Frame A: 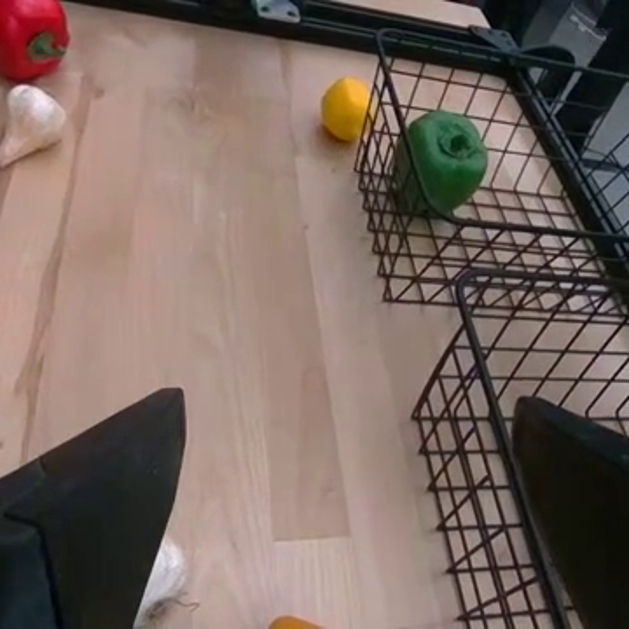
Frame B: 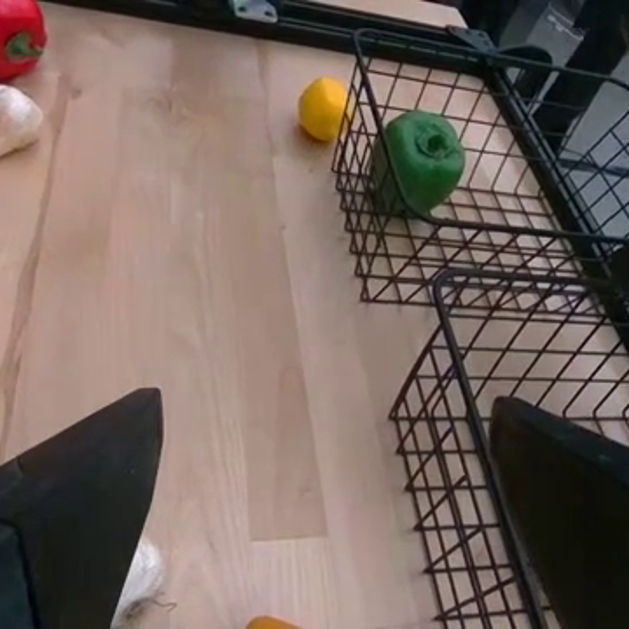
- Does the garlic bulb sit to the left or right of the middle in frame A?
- Left.
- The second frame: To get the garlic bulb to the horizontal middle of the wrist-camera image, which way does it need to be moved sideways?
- Right.
